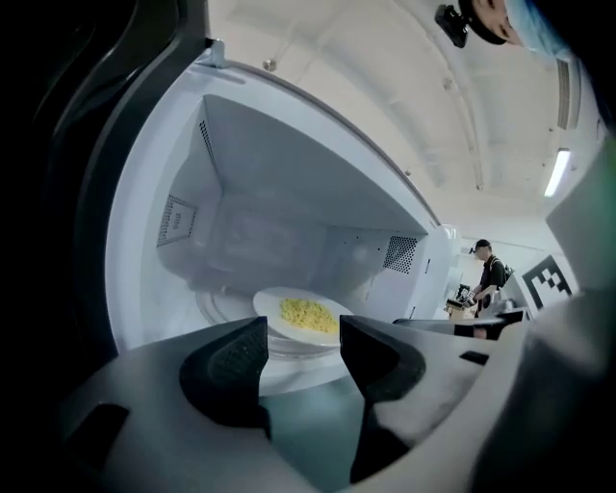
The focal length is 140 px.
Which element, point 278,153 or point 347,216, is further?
point 347,216

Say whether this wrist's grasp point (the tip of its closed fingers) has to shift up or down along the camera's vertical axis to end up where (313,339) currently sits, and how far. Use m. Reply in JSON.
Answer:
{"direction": "down", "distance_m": 0.046}

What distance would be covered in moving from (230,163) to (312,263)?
319 millimetres

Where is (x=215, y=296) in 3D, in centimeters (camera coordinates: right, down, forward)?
(-13.0, 7.1, 18.1)

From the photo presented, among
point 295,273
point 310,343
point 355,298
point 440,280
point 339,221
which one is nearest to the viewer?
point 310,343

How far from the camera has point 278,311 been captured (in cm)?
17.7

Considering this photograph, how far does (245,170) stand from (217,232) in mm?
189

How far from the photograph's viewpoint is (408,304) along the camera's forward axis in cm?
18.1

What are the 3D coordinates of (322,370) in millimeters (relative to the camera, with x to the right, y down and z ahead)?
(17, 134, 129)

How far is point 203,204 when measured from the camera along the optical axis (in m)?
0.220

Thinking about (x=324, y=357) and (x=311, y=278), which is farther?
(x=311, y=278)

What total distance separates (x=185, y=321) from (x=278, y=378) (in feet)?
0.356

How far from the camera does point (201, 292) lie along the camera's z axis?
17.6cm

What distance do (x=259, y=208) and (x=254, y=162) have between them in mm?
204

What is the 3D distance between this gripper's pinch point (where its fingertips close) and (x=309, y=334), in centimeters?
6.0

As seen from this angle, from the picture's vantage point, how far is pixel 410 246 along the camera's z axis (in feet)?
0.658

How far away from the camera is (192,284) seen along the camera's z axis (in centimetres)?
18.2

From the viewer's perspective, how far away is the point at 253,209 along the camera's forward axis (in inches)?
12.68

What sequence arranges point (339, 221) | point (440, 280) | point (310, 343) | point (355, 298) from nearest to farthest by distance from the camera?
point (310, 343) < point (440, 280) < point (355, 298) < point (339, 221)

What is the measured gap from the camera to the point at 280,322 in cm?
15.5

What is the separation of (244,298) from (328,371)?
0.155 metres

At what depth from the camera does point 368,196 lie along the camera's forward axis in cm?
14.4

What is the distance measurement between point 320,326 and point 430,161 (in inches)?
171.59

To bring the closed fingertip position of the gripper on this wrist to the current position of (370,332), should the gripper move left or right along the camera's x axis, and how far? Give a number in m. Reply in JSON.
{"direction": "right", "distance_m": 0.024}

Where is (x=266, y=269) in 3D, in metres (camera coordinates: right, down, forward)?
(-0.102, 0.058, 0.356)

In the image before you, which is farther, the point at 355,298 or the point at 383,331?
the point at 355,298

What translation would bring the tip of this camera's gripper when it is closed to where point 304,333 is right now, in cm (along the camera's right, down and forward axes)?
(-1.0, 4.4, 3.8)
